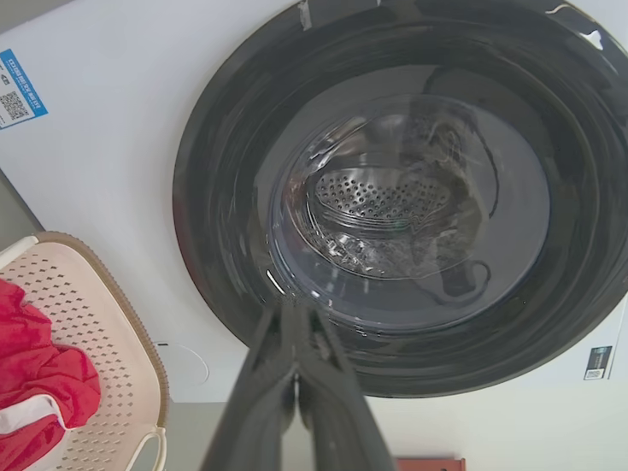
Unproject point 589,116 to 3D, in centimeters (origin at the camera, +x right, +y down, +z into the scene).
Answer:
(23.9, -10.4, 36.8)

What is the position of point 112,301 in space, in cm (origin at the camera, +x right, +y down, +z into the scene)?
(-25.1, 8.1, 50.3)

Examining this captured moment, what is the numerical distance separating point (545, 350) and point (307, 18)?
0.449 meters

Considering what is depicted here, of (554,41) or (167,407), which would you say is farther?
(167,407)

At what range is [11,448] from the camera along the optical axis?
1.324 ft

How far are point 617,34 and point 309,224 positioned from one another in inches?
13.83

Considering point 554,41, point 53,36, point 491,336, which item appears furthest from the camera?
point 491,336

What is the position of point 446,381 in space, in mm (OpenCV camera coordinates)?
(174, 194, 552)

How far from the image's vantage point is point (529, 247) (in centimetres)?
46.6

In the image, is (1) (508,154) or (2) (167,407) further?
(2) (167,407)

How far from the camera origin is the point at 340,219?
1.743 ft

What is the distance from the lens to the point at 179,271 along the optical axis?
1.872 feet

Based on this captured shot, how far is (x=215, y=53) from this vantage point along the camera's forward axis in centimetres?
40.2

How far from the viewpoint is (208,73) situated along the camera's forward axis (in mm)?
414

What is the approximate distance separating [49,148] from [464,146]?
48.1 centimetres

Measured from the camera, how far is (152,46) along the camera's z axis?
0.408m

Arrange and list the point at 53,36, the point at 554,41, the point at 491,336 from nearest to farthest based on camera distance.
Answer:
the point at 554,41 → the point at 53,36 → the point at 491,336

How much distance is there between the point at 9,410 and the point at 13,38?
0.392 metres

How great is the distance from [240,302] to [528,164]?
0.368 metres

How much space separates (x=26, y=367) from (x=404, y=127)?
1.669 ft

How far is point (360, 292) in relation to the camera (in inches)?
22.45

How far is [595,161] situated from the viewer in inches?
15.40
